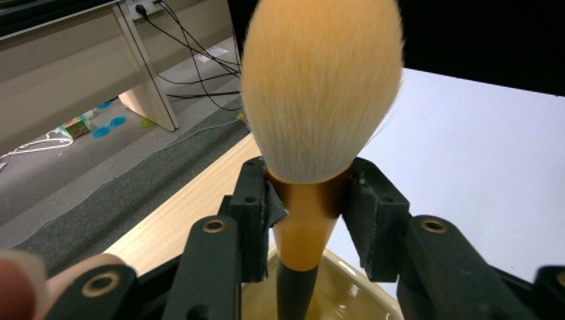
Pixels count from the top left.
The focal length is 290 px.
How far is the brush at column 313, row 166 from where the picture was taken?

8 centimetres

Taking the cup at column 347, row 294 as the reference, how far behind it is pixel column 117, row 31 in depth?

103 centimetres

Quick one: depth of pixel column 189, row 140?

150 centimetres

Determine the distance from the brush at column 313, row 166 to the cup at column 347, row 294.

10 centimetres

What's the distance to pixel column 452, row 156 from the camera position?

34 centimetres

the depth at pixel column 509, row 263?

24 centimetres

